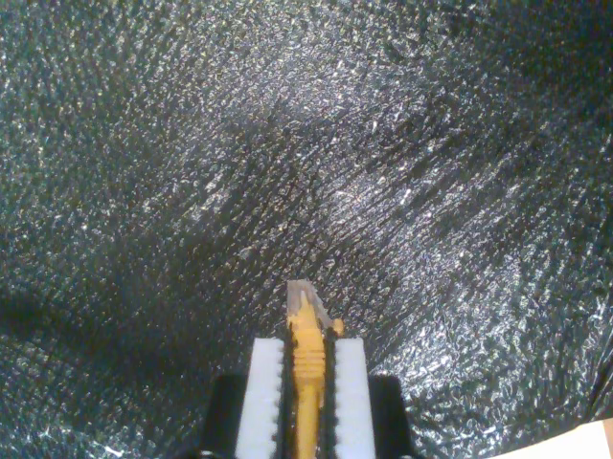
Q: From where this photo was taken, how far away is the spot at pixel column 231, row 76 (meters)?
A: I'd say 0.342 meters.
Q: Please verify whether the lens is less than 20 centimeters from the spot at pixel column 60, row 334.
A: No
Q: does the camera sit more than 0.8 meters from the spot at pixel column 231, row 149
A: No
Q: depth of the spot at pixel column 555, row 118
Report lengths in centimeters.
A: Estimated at 33.8 centimeters.
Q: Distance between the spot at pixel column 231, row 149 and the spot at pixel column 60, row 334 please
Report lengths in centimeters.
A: It comes to 14.6 centimeters.
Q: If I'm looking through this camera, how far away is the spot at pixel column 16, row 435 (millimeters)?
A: It's 338 millimeters away.
